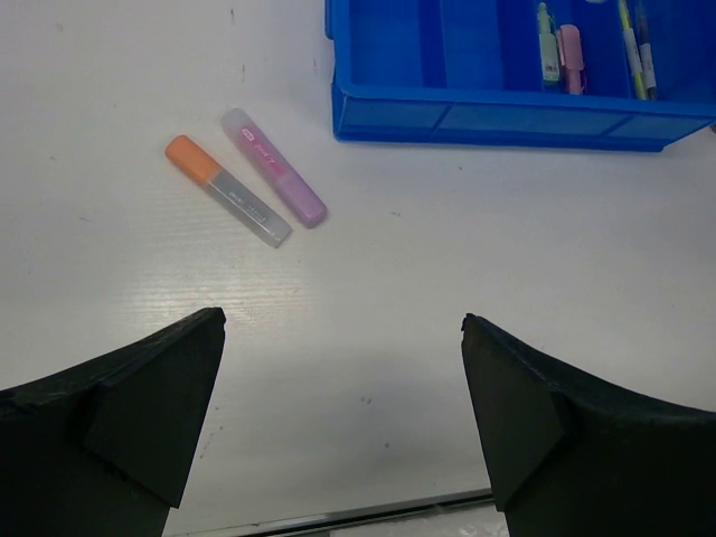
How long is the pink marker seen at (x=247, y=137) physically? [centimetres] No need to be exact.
12 centimetres
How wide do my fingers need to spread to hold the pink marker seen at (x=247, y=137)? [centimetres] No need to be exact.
2 centimetres
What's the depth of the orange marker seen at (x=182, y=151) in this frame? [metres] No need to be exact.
0.35 metres
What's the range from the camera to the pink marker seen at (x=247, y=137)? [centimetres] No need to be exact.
36 centimetres
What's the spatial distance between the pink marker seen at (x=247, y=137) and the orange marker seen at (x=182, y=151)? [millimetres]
53 millimetres
